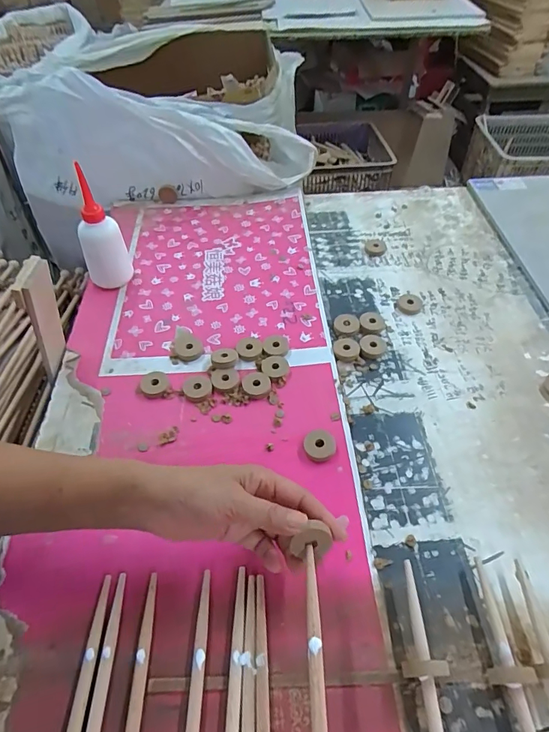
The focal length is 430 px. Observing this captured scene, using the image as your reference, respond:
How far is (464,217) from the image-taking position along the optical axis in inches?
29.70

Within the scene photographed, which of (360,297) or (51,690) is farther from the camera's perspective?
(360,297)

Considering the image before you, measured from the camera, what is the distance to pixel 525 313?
0.62 meters

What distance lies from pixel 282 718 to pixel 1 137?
174.7 centimetres

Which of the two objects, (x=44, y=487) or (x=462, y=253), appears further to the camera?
(x=462, y=253)

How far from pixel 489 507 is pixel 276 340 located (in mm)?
313

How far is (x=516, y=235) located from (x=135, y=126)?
0.65m

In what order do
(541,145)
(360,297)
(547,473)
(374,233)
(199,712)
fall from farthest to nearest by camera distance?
(541,145) → (374,233) → (360,297) → (547,473) → (199,712)

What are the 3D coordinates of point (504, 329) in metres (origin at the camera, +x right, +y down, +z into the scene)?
(0.316, -0.050, 0.594)

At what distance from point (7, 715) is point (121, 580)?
118mm

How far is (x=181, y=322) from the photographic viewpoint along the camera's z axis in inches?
24.00

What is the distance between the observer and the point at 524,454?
478 millimetres

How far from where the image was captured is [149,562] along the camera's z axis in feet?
1.32

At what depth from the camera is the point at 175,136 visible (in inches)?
28.44

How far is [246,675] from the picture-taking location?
34.5 centimetres

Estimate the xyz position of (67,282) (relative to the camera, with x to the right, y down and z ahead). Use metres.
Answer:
(-0.429, -0.174, 0.896)

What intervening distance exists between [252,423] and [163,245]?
38.0 cm

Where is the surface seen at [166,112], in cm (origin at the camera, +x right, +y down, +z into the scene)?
(-18.1, -42.7, 72.6)

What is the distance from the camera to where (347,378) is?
1.790 feet

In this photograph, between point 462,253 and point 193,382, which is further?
point 462,253

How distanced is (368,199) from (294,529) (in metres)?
0.65

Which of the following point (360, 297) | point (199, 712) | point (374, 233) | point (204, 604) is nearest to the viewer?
point (199, 712)

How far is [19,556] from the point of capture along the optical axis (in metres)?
0.41
